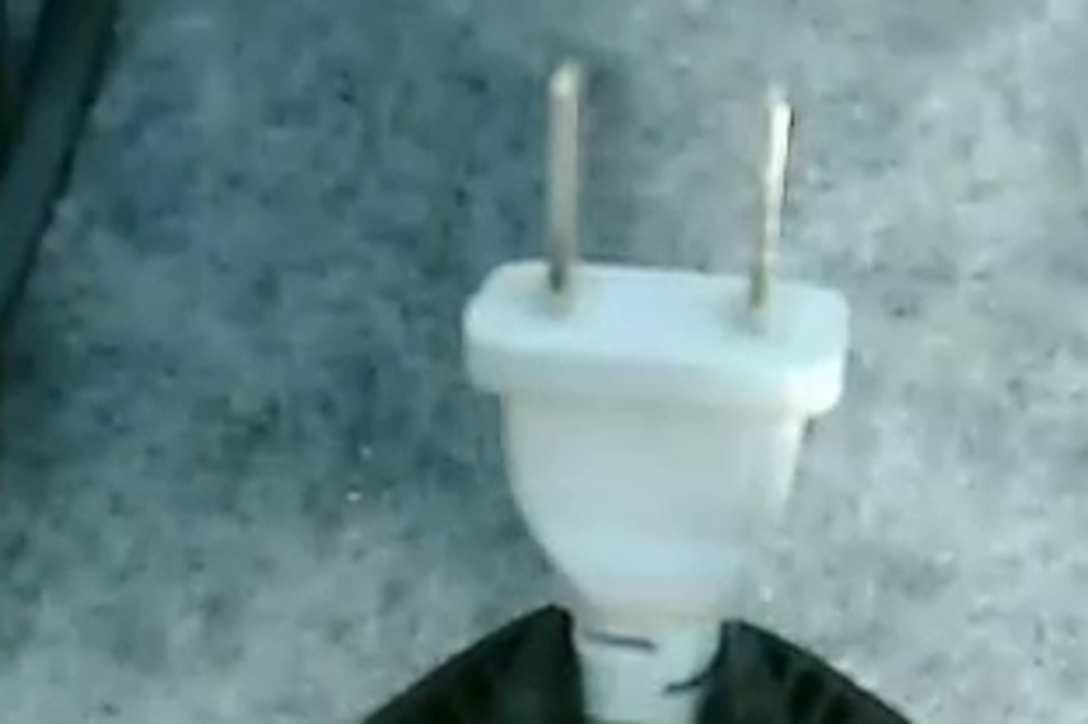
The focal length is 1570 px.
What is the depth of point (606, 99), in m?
0.143
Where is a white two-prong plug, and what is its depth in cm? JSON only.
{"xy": [659, 393], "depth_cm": 11.1}
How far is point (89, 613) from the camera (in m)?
0.142
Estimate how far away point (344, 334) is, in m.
0.142
